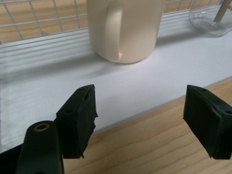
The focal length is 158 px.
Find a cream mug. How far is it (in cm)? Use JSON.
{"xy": [124, 29], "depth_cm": 14.8}
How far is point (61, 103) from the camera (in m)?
0.153
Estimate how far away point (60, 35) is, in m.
0.213
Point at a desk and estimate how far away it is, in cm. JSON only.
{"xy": [224, 90], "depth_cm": 20.1}
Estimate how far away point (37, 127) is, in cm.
6.6
